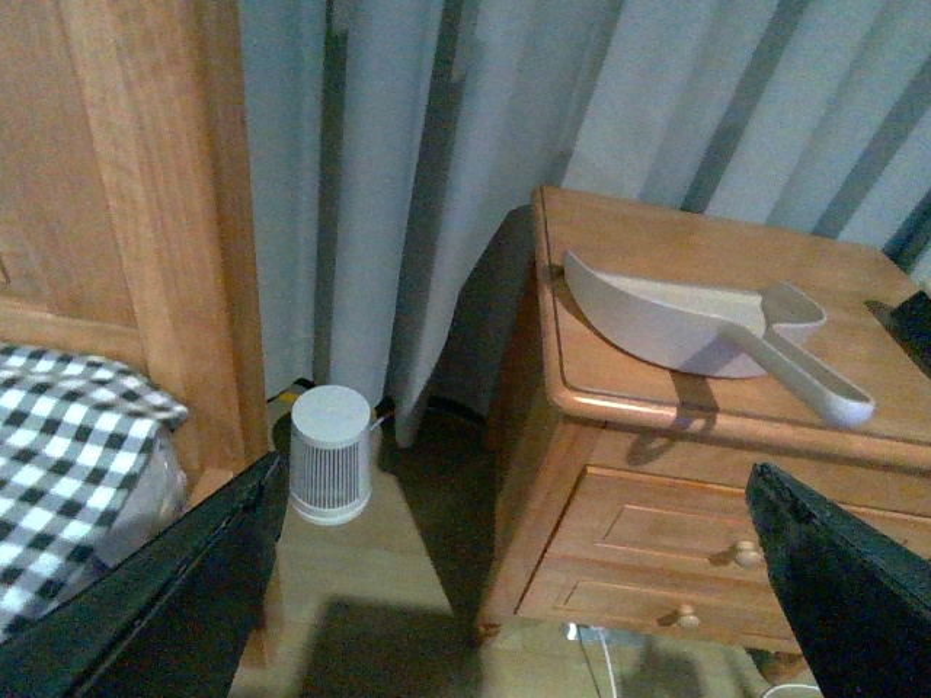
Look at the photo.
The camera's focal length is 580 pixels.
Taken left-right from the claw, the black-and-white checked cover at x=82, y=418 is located 25 cm to the left.
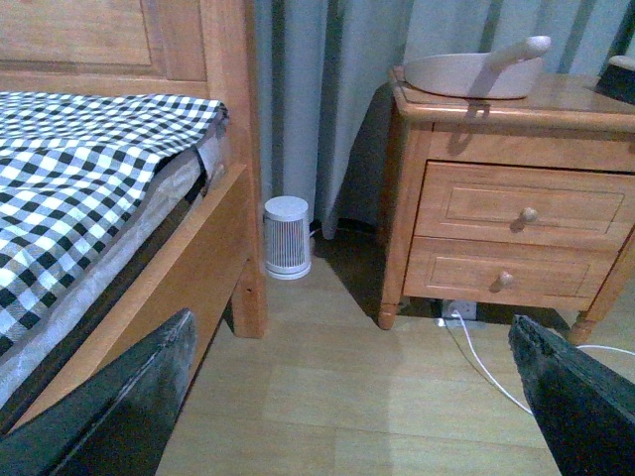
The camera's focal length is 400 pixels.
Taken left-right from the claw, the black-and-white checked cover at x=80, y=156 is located 23 cm to the left.
